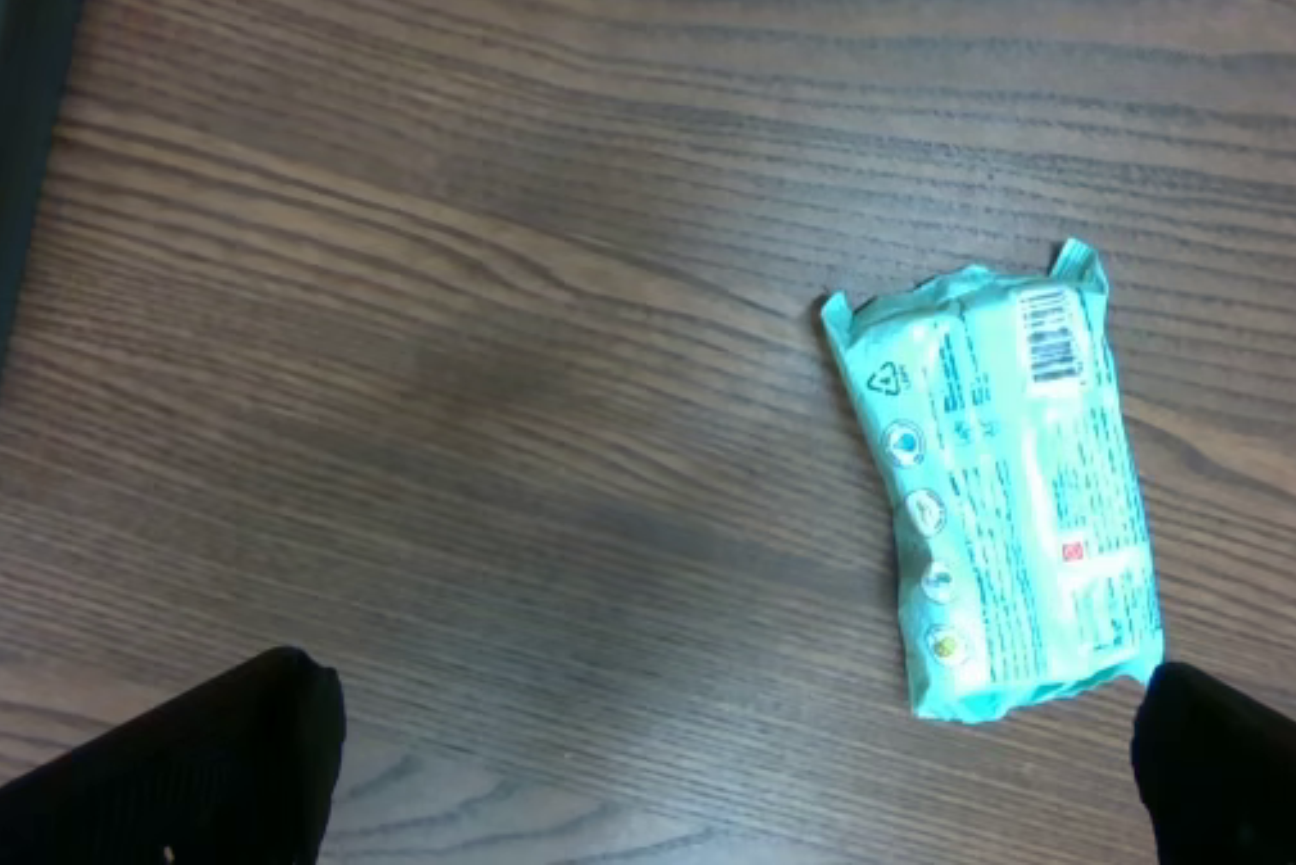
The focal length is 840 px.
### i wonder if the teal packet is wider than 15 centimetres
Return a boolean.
False

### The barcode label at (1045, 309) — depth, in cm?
Around 22.4 centimetres.

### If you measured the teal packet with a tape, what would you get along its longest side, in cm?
Around 12.1 centimetres.

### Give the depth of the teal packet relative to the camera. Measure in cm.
Around 22.3 centimetres.

